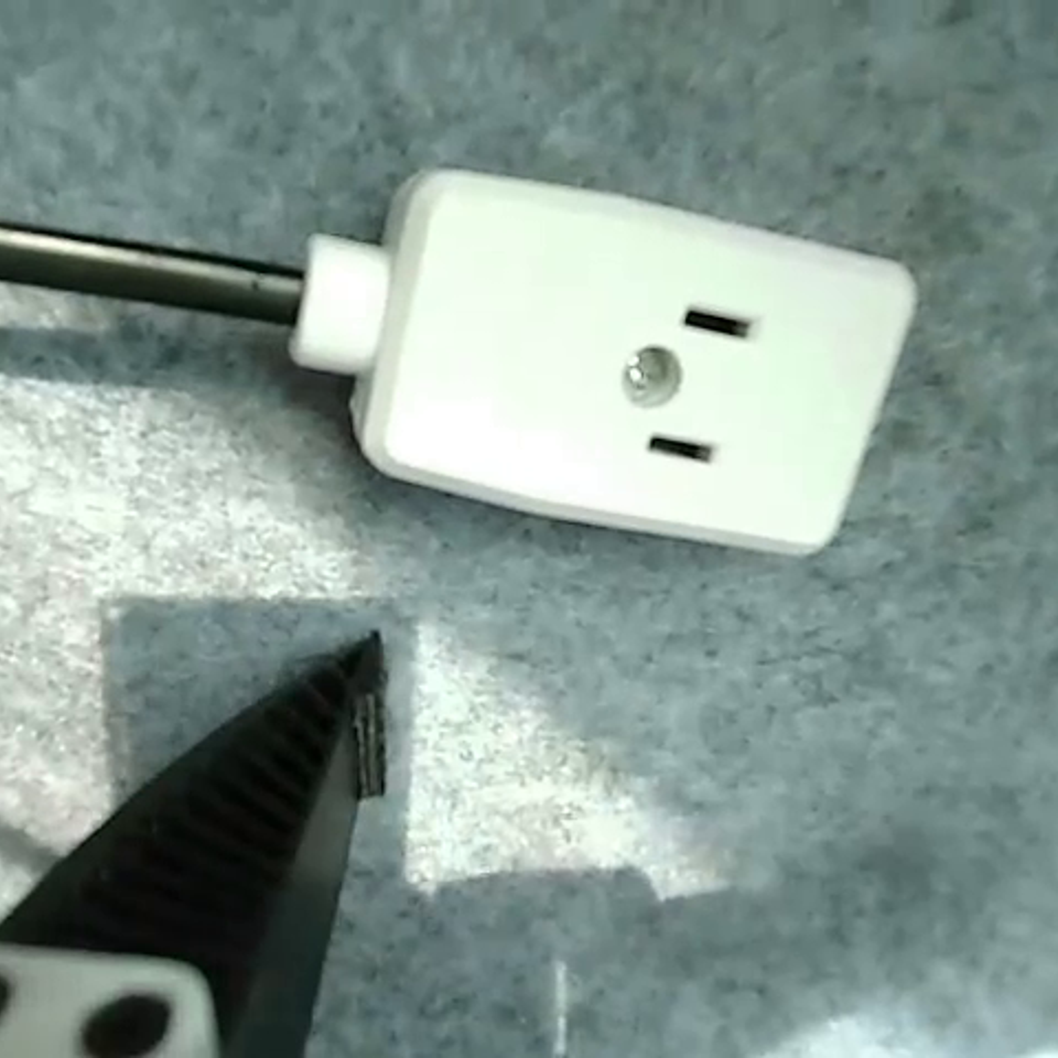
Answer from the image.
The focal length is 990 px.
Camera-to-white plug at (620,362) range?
8.9 cm.
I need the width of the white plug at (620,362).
2.9 cm.
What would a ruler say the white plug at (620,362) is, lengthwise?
5.5 cm.
